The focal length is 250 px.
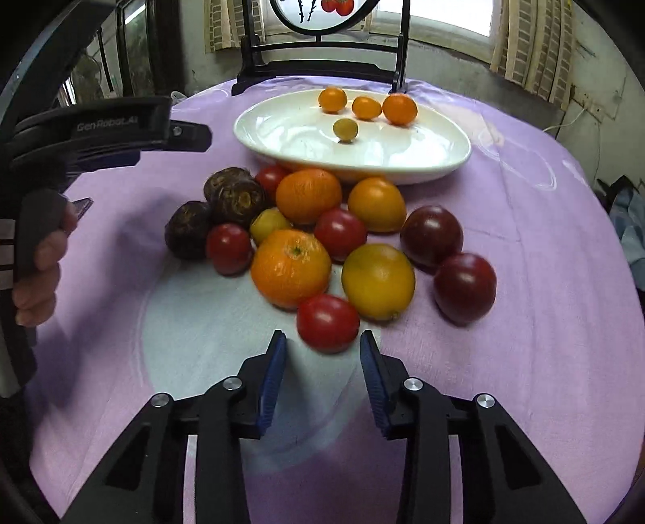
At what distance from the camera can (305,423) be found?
0.105m

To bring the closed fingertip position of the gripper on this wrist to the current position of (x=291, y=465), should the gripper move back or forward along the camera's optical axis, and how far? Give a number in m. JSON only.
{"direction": "back", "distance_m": 0.037}

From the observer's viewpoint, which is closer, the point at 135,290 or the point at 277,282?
the point at 277,282

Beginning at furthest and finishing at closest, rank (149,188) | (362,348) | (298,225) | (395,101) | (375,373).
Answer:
(395,101) → (149,188) → (298,225) → (362,348) → (375,373)

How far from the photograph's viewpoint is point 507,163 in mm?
234

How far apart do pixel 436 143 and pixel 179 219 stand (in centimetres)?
27.7

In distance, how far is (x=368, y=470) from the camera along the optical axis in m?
0.089

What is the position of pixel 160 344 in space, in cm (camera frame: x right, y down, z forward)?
(-10.0, 4.3, 12.4)

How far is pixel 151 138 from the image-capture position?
7.2 cm

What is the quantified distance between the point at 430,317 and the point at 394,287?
1.59 inches

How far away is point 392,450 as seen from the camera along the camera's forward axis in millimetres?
95

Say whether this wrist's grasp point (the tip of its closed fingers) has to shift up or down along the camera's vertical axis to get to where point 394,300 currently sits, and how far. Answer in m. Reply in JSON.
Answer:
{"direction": "up", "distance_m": 0.024}

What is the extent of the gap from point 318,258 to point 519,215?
0.212m

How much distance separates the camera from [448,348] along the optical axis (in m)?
0.123

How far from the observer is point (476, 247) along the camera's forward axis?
165 mm

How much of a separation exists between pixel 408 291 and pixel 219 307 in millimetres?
107

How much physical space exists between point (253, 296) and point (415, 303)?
97 millimetres

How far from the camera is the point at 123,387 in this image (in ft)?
0.346

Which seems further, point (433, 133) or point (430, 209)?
point (433, 133)

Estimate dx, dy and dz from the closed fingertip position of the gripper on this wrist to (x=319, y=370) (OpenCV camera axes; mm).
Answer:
(-3, 12, -9)

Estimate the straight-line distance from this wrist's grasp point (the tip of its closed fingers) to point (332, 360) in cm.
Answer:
1.0

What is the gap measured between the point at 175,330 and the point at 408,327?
138 mm

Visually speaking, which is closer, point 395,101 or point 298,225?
point 298,225

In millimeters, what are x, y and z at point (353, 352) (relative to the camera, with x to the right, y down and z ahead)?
(16, 40, 126)

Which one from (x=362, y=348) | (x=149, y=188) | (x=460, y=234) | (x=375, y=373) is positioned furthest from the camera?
(x=149, y=188)

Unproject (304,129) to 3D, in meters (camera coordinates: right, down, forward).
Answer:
(-0.023, -0.172, 0.259)

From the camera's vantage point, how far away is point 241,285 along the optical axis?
149 millimetres
